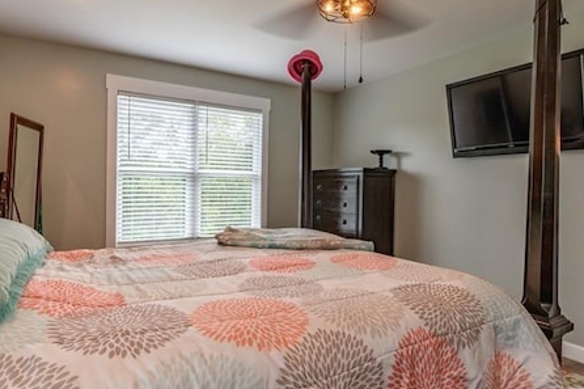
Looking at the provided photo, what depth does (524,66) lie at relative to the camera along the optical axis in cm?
278

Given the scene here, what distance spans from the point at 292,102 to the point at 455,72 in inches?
70.7

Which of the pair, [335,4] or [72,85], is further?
[72,85]

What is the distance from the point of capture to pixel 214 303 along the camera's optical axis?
106cm

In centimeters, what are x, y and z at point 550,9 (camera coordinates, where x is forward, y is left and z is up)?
(131, -87, 63)

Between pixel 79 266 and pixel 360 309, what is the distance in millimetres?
1100

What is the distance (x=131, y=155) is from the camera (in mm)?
3577

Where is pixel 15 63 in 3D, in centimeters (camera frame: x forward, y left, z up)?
(303, 223, 105)

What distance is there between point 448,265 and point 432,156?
100 cm

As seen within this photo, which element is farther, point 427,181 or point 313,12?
point 427,181

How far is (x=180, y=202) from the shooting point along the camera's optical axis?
12.6ft

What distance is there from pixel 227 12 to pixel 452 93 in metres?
1.99

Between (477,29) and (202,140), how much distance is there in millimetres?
2625

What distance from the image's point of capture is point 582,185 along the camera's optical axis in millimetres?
2651

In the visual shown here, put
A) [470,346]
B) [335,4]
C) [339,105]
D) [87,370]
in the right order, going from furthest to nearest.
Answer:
[339,105] → [335,4] → [470,346] → [87,370]

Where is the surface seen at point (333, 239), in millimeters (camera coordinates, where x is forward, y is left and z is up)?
(2079, -218, -235)

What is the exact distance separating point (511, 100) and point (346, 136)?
1.98m

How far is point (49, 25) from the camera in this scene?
9.29ft

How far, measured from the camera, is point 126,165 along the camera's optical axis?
11.7ft

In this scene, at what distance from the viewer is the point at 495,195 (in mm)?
3141

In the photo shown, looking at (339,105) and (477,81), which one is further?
(339,105)

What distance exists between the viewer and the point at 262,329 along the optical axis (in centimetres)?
91

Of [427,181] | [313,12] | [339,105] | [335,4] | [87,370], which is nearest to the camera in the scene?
[87,370]
